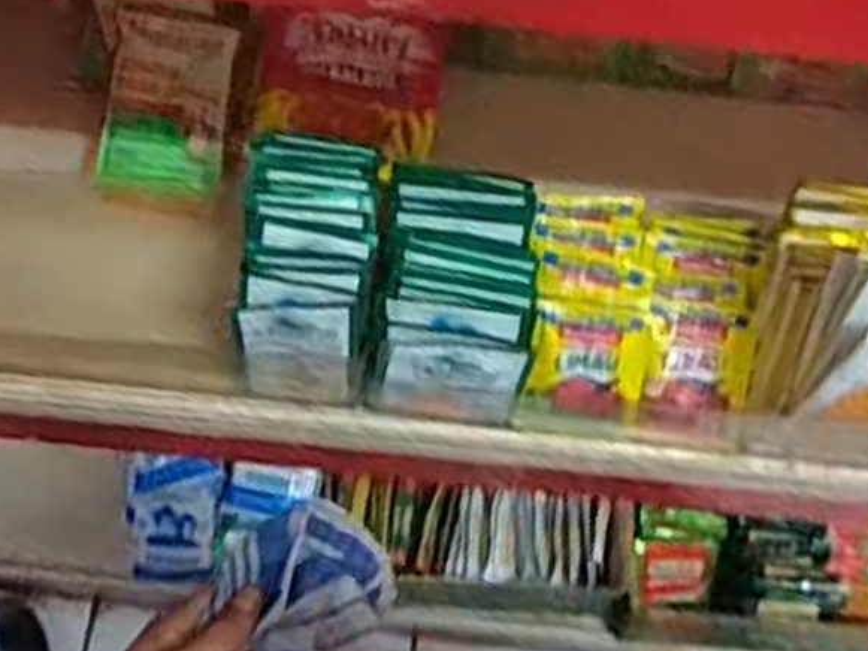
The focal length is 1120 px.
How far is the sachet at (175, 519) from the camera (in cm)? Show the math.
Opposite edges: (175, 455), (175, 583)
Real span ≈ 11.1 cm
Span in the image = 583 - 455 = 128 px
Distance = focal length × real span / span in the image = 1120 × 11.1 / 128 = 97.1 cm
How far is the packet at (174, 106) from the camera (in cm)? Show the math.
Opposite edges: (182, 13), (152, 202)
Real span ≈ 12.0 cm
Span in the image = √((182 - 152)² + (202 - 13)²) = 191 px
Distance = focal length × real span / span in the image = 1120 × 12.0 / 191 = 70.4 cm
